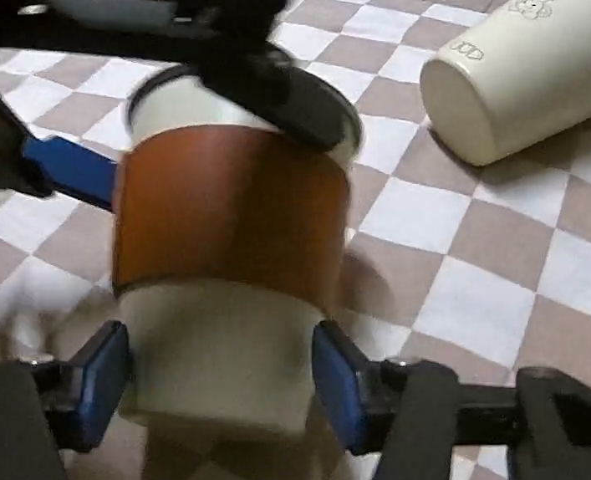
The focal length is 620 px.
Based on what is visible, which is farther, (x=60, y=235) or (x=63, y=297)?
(x=60, y=235)

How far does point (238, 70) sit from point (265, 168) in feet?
0.079

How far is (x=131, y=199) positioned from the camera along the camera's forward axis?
0.152 m

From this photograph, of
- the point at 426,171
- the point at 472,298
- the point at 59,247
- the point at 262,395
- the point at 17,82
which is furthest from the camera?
the point at 17,82

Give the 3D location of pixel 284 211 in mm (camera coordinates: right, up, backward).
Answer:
(-3, 7, -148)

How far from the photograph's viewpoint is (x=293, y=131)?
0.507ft

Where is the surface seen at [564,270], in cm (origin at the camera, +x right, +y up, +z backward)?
(11.1, -1.4, -23.9)

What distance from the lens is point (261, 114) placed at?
0.149 meters

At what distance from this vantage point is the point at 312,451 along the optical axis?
196 mm

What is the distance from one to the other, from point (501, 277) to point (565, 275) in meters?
0.028

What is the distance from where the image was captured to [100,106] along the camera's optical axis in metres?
0.340

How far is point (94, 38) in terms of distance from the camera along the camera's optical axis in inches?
5.04

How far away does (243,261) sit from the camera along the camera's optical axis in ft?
0.461

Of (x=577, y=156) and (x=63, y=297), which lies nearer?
(x=63, y=297)

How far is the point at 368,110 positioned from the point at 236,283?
0.204m

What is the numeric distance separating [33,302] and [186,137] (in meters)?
0.136

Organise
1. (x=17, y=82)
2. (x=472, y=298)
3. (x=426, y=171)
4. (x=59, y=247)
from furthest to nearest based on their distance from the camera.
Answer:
(x=17, y=82), (x=426, y=171), (x=59, y=247), (x=472, y=298)

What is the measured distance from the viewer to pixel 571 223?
25.6cm

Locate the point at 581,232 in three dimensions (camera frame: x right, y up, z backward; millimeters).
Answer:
(125, 1, -252)

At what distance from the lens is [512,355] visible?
0.704 feet

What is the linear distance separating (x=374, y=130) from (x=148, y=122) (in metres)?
0.166

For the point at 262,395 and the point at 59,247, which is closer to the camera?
the point at 262,395

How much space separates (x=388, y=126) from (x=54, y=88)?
20.4 cm
